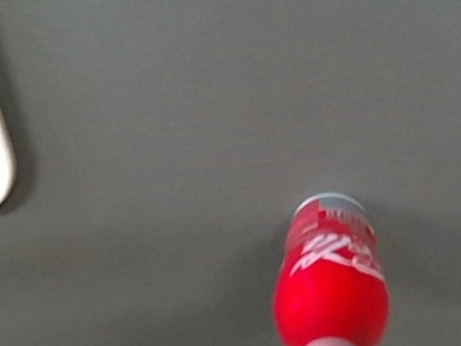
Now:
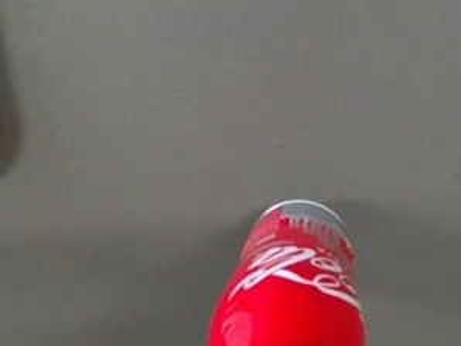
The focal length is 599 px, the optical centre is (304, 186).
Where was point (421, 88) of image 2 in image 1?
[386, 102]
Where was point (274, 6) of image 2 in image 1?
[246, 38]
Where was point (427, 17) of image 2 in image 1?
[387, 37]
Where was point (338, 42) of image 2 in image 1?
[306, 65]
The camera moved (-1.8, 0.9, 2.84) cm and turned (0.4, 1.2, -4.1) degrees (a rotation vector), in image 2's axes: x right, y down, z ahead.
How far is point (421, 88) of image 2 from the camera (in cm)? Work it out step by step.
In image 1: (386, 102)
Lens distortion: small
Without the rotation = (386, 102) rotated by (-0.4, -1.2, 4.1) degrees = (379, 112)
Disparity in x = 379 - 421 = -42 px
Pixels from centre = 379 - 304 = 75 px
Depth = (focal length * move right - pixels from centre * move ahead) / disparity = (599 * (-1.8) - 75 * 2.84) / (-42) = (-1078.2 - 213) / (-42) = -1291.2 / (-42) = 30.7 cm
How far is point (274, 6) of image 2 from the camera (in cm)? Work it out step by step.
In image 1: (246, 38)
Lens distortion: small
Without the rotation = (246, 38) rotated by (-0.4, -1.2, 4.1) degrees = (244, 38)
Disparity in y = 38 - 6 = 32 px
Pixels from centre = 38 - 186 = -148 px
Depth = (focal length * move down - pixels from centre * move ahead) / disparity = (599 * 0.9 - (-148) * 2.84) / 32 = (539.1 - (-420.32)) / 32 = 959.42 / 32 = 30.0 cm
